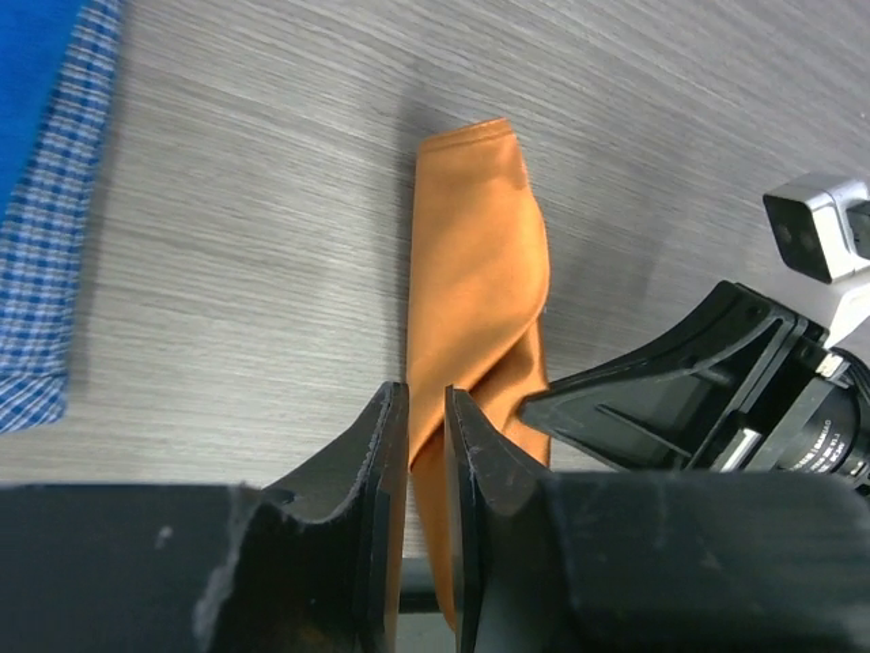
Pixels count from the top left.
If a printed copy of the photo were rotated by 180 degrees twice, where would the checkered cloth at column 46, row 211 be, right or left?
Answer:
Left.
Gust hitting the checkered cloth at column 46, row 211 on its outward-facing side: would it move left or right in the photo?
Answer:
Right.
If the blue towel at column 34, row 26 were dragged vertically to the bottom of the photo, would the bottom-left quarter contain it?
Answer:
Yes.
